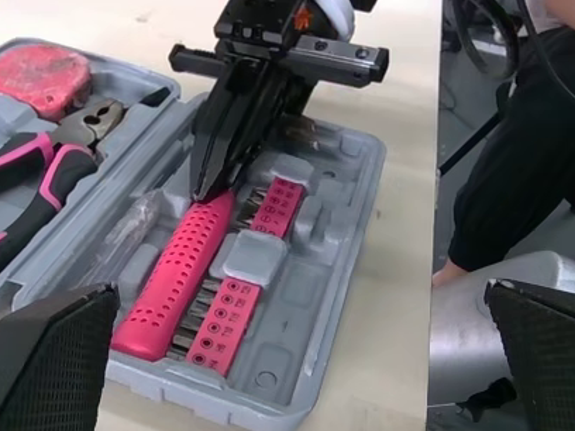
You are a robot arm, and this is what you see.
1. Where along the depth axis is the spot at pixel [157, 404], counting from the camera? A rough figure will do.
197 millimetres
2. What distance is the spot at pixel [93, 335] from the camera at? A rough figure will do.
87 millimetres
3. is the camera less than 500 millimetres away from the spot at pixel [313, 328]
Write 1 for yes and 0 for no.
1
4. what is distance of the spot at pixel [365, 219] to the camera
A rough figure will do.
276 millimetres
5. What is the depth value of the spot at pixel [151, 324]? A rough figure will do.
203 millimetres
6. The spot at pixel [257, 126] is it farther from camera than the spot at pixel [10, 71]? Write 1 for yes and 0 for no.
0
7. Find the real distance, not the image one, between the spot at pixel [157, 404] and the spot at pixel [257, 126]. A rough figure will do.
131 millimetres
